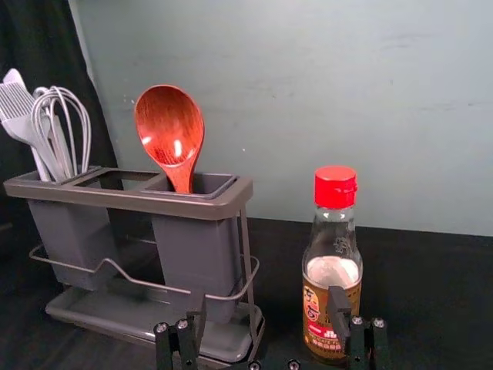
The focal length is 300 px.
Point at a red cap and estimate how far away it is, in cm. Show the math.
Location: (336, 186)
Edge pixels: (315, 187), (357, 187)
Size in the image = 357 - 315 = 42 px
Actual size ~ 2.9 cm
Depth = focal length * actual size / size in the image = 300 * 2.9 / 42 = 20.7 cm
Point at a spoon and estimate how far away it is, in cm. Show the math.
Location: (168, 117)
Edge pixels: (169, 85), (169, 179)
Size in the image = 179 - 85 = 94 px
Actual size ~ 7.8 cm
Depth = focal length * actual size / size in the image = 300 * 7.8 / 94 = 24.9 cm
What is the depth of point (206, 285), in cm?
24.7
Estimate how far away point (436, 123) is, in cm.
66.5
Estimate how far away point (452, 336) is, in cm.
28.8
